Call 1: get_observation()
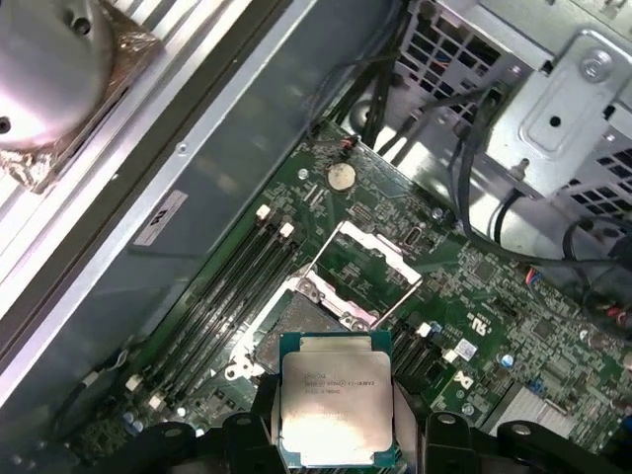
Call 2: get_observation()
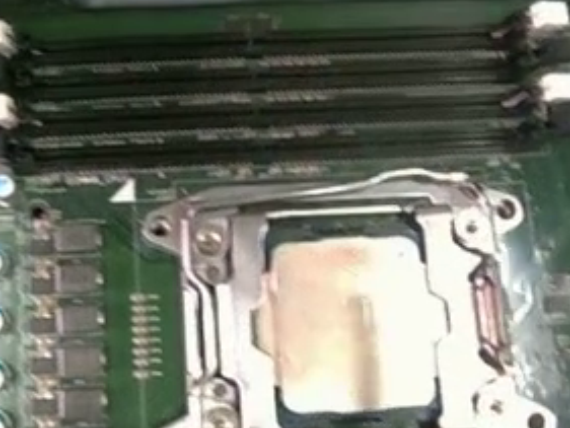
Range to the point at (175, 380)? roughly 20.5 cm
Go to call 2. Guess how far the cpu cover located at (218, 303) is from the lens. roughly 20.5 cm
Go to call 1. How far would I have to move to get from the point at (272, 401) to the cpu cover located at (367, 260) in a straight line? roughly 16.6 cm
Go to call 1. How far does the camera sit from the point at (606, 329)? roughly 27.0 cm
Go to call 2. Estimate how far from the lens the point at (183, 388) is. roughly 20.5 cm
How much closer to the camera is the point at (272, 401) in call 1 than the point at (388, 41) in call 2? 9.7 cm
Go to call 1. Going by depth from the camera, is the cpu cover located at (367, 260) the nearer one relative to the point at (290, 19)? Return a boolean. false
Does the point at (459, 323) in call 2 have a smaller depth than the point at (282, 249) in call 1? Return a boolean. true
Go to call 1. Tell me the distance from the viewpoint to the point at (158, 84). roughly 31.8 cm
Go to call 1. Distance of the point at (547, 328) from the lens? roughly 27.7 cm
